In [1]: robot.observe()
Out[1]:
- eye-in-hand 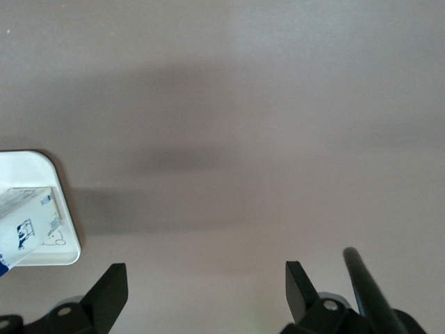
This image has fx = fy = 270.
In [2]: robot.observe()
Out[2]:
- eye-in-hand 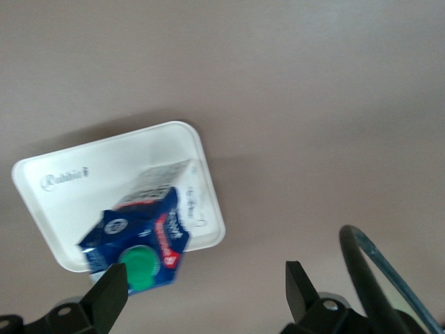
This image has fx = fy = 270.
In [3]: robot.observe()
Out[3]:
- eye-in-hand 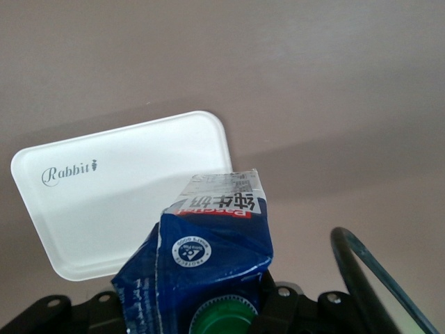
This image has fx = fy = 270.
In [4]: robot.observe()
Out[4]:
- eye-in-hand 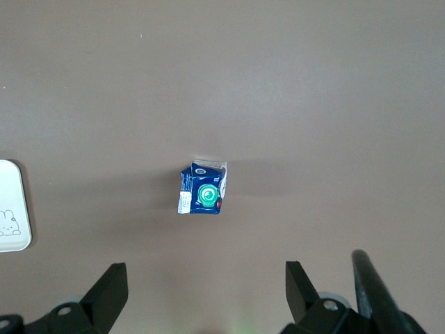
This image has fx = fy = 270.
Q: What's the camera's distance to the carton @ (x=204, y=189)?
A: 43.5 centimeters from the camera.
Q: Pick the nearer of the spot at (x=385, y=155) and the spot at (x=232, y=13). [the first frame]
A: The spot at (x=232, y=13) is closer to the camera.
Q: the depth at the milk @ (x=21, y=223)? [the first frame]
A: Looks like 37.5 centimeters.
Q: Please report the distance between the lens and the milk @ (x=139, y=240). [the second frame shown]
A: Maybe 23.6 centimeters.
